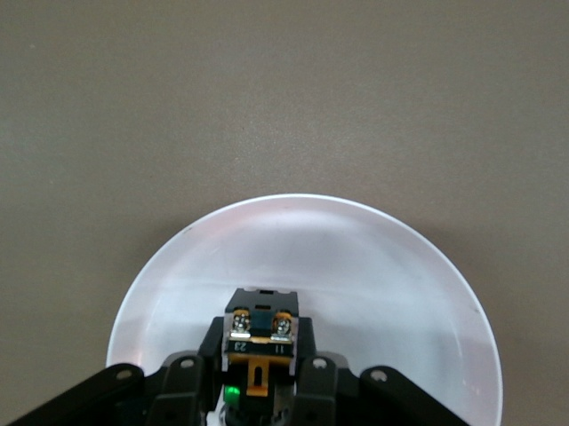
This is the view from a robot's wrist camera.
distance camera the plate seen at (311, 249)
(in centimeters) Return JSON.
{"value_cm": 16.8}
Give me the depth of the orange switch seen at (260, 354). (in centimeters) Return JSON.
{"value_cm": 12.6}
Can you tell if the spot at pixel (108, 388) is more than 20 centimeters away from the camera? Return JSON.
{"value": false}
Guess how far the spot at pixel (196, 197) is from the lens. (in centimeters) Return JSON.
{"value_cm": 17.8}
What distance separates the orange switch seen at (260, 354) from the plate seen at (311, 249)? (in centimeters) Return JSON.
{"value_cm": 5.9}
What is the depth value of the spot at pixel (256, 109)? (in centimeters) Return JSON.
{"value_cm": 17.4}
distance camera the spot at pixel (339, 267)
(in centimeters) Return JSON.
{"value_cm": 16.8}
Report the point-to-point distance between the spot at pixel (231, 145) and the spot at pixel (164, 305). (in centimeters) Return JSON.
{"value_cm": 8.8}
